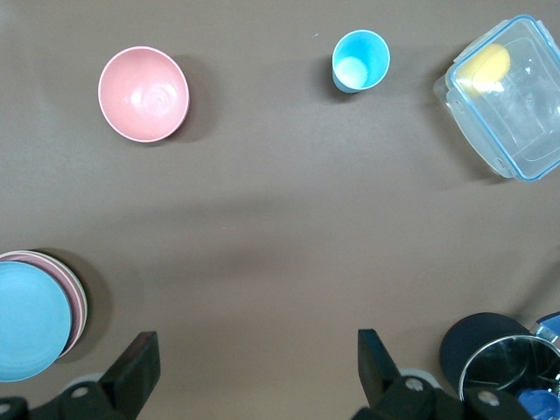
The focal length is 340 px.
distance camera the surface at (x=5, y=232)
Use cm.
Around 58.9 cm.
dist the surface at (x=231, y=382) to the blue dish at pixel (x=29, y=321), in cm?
Around 36.3 cm.
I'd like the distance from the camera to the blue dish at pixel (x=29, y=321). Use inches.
Around 22.5 in.
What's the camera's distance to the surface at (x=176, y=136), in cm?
Around 55.7 cm.
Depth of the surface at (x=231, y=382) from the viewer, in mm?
Around 608 mm.
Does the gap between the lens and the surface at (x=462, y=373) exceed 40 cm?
Yes.
